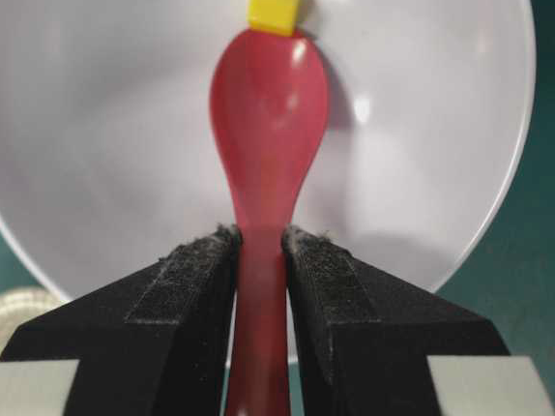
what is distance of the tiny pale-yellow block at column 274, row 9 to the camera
Estimated at 19.2 cm.
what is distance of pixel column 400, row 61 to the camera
Estimated at 19.6 cm.
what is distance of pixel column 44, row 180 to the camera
Estimated at 19.8 cm.
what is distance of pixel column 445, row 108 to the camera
Estimated at 18.6 cm.
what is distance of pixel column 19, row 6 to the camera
Estimated at 18.3 cm.
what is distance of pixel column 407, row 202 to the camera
Estimated at 19.4 cm.
